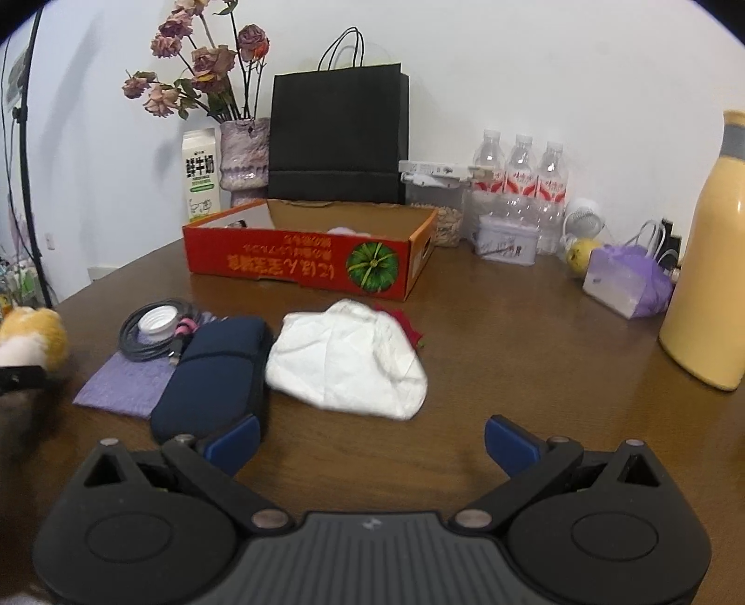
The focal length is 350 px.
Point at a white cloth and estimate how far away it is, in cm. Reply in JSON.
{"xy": [348, 358], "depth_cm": 23.9}
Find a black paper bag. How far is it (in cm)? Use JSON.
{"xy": [340, 124], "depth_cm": 52.0}
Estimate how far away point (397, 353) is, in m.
0.233
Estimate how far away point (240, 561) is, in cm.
4.3
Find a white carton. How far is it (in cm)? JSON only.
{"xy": [200, 148], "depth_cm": 55.0}
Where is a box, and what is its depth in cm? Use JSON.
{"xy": [265, 238], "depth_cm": 39.0}
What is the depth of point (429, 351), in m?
0.298
